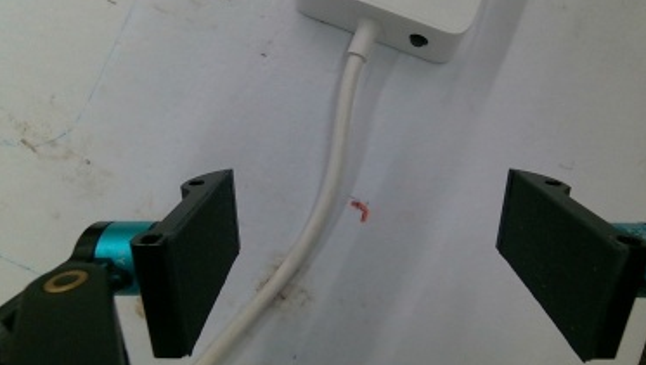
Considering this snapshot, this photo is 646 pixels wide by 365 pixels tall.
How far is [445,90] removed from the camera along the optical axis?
0.613ft

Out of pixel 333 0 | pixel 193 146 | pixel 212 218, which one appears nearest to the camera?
pixel 212 218

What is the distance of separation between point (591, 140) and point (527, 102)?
0.118ft

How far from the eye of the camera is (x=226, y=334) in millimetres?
179

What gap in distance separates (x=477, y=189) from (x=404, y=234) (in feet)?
0.137

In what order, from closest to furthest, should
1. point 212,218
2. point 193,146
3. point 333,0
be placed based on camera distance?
1. point 212,218
2. point 333,0
3. point 193,146

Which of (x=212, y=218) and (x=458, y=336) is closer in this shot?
(x=212, y=218)

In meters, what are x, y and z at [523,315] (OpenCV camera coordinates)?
(0.095, 0.063, 0.172)

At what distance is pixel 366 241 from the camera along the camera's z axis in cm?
18.1

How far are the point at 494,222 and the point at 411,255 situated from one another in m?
0.043

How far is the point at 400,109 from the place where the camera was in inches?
7.37

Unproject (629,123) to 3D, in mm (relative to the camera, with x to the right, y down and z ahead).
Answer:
(151, -29, 179)

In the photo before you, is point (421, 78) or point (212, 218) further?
point (421, 78)

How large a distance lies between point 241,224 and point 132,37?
0.379 ft

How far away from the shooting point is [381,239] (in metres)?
0.181

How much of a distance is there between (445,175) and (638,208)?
93 mm

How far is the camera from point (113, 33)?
20.3 centimetres

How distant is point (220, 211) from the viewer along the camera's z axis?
0.097 meters

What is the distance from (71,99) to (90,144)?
0.088ft

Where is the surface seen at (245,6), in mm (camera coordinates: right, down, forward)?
(-41, -93, 199)

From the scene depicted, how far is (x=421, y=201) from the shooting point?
0.182m

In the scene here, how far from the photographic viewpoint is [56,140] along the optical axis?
19.8cm

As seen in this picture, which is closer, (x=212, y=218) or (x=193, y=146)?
(x=212, y=218)
